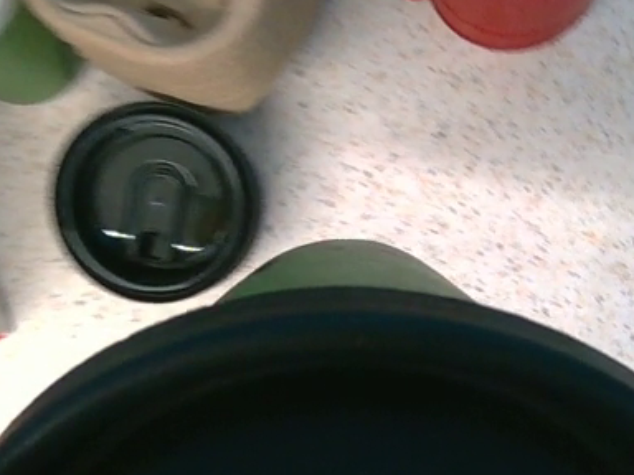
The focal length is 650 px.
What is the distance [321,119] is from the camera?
1.135ft

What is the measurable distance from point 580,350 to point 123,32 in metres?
0.233

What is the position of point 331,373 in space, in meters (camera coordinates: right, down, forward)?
(0.001, 0.013, 0.059)

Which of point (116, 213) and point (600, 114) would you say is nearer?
point (116, 213)

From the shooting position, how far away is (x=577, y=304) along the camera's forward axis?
0.324 m

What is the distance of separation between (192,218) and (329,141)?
85 millimetres

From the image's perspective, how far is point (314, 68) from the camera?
13.73 inches

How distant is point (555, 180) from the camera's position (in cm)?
33.0

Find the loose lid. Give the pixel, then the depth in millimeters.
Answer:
(157, 202), 306 millimeters

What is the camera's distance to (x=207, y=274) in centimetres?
29.8

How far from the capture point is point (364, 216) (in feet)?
1.112

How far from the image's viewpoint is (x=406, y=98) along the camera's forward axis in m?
0.342

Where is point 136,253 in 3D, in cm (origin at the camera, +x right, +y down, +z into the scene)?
(-8.4, 0.8, 30.6)

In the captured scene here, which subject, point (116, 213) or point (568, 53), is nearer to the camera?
point (116, 213)

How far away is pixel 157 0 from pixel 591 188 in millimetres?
228

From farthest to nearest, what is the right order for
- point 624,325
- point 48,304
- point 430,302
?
point 48,304 → point 624,325 → point 430,302

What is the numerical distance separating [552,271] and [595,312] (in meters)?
0.030

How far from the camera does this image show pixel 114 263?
0.988 ft
